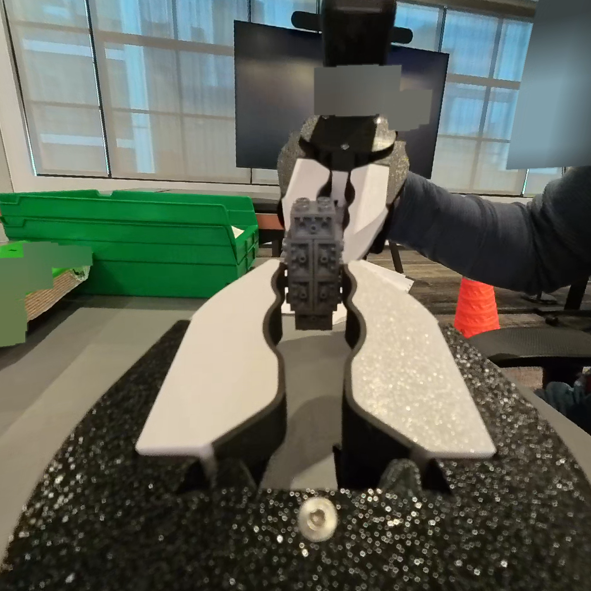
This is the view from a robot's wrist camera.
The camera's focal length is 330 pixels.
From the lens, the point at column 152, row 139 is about 370cm away.
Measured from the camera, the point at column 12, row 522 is 17cm away.
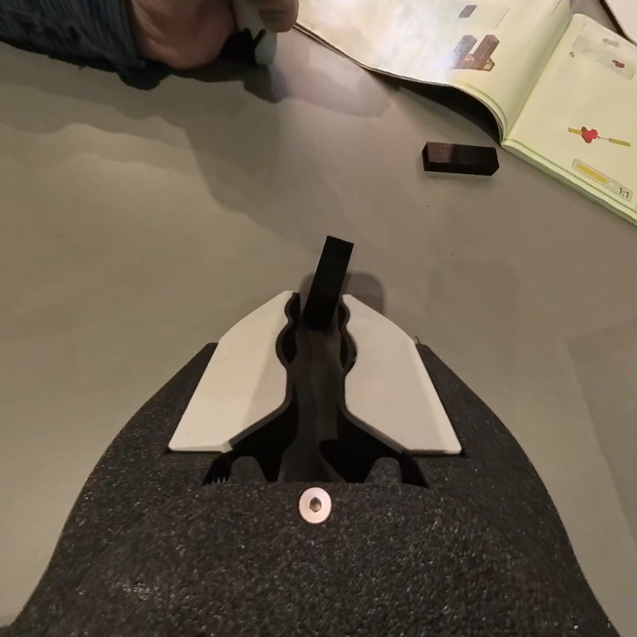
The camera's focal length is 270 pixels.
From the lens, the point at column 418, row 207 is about 17cm away.
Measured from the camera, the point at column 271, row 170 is 17cm away.
